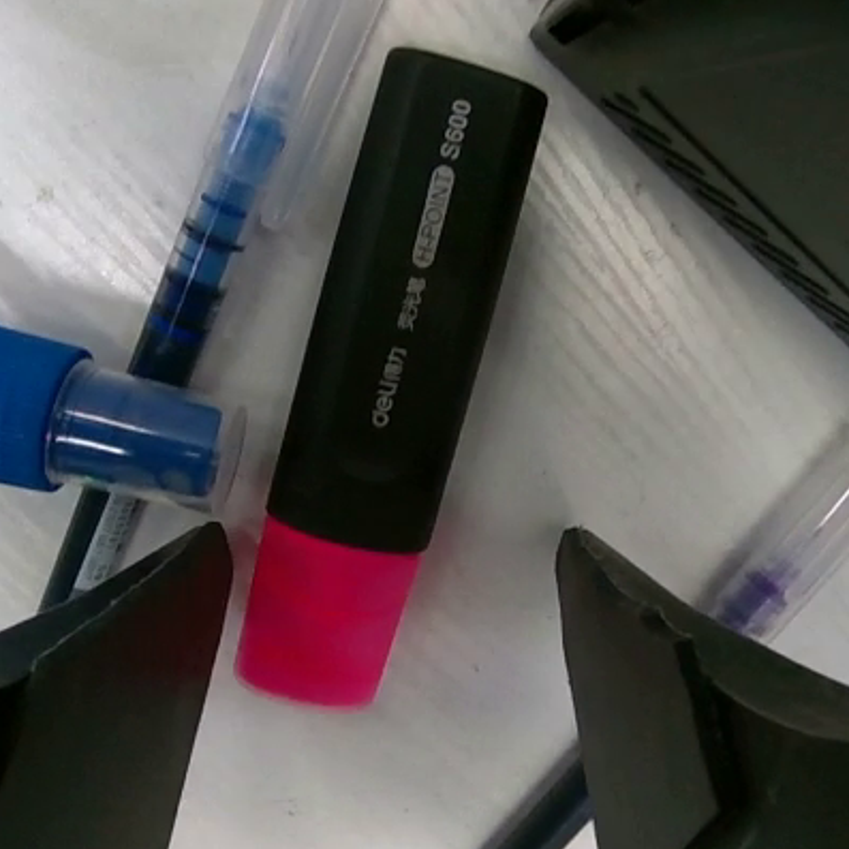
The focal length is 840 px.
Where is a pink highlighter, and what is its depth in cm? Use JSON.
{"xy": [448, 152], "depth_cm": 11.6}
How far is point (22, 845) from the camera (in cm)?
7.5
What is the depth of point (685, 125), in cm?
10.0
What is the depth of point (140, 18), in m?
0.119
